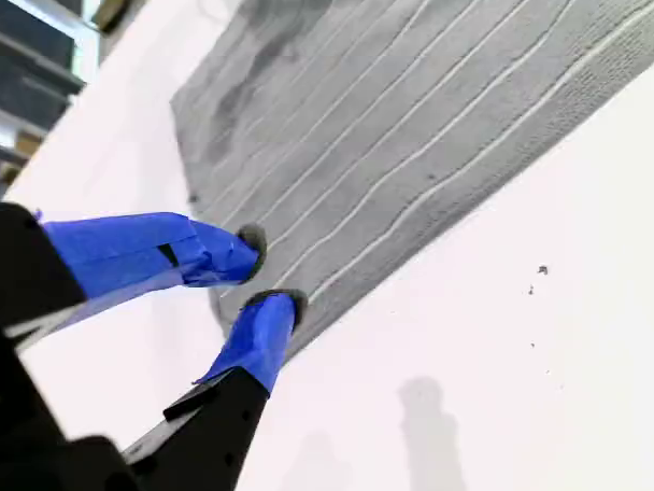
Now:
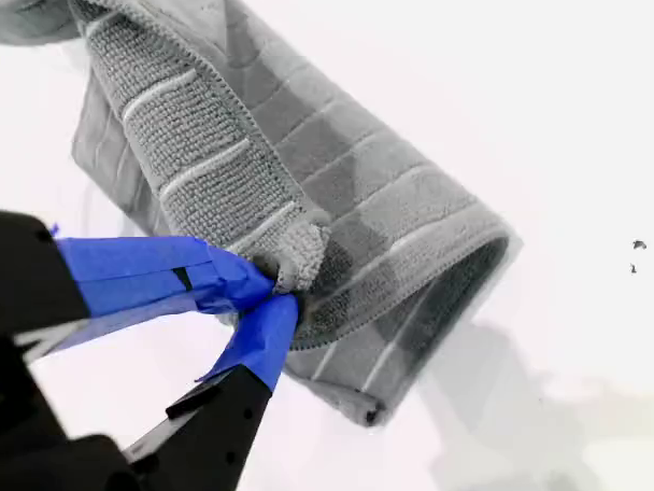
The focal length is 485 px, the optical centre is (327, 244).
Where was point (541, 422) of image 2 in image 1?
[388, 386]
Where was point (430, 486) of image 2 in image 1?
[281, 431]
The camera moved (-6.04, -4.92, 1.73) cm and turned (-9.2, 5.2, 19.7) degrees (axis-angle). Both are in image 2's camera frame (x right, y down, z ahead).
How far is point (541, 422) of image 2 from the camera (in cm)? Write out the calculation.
Same point in image 1: (388, 386)
Lens distortion: small
With the camera's turn undone = (388, 386) rotated by (9.2, -5.2, -19.7) degrees = (373, 285)
Parallax in x = 373 - 541 = -168 px
Pixels from centre = 373 - 327 = 46 px
Depth = (focal length * move right - pixels from centre * move ahead) / parallax = (485 * (-6.04) - 46 * 1.73) / (-168) = (-2929.4 - 79.58) / (-168) = -3008.98 / (-168) = 17.9 cm
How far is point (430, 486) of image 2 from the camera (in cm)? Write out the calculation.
Same point in image 1: (281, 431)
Lens distortion: small
With the camera's turn undone = (281, 431) rotated by (9.2, -5.2, -19.7) degrees = (291, 360)
Parallax in x = 291 - 430 = -139 px
Pixels from centre = 291 - 327 = -36 px
Depth = (focal length * move right - pixels from centre * move ahead) / parallax = (485 * (-6.04) - (-36) * 1.73) / (-139) = (-2929.4 - (-62.28)) / (-139) = -2867.12 / (-139) = 20.6 cm
